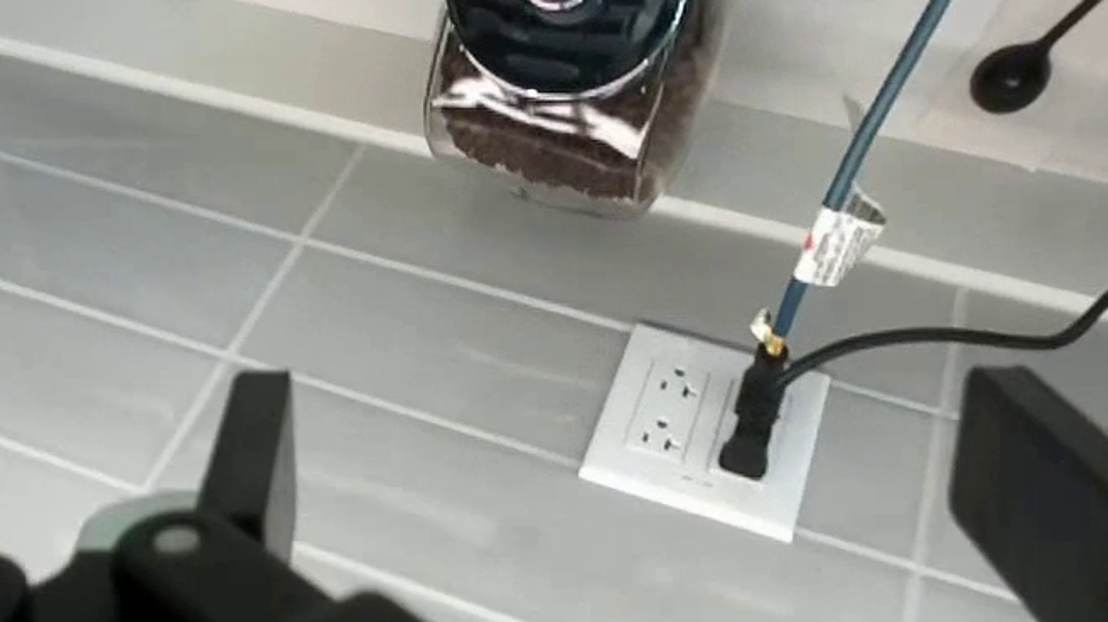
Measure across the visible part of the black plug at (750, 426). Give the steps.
Actual size ≈ 7.1 cm
Edges: (740, 475), (767, 348)
Apparent size = √((767 - 740)² + (475 - 348)²) = 130 px
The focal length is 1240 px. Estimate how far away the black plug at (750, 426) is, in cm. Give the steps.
Depth = focal length · actual size / apparent size = 1240 · 7.1 / 130 = 67.7 cm
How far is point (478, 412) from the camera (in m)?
0.72
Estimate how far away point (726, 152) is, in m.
0.83
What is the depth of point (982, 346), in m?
0.71
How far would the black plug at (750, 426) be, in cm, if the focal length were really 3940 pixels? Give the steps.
Depth = focal length · actual size / apparent size = 3940 · 7.1 / 130 = 215.2 cm
